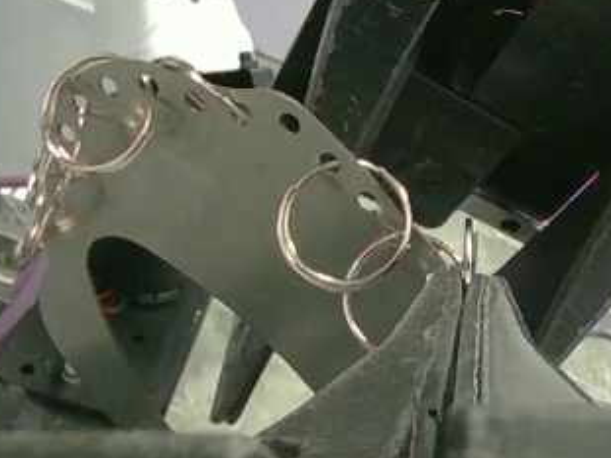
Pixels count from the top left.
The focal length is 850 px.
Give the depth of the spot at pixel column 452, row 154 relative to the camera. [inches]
8.5 inches
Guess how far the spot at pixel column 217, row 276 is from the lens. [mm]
162 millimeters
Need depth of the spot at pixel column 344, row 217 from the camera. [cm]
15.3 centimeters
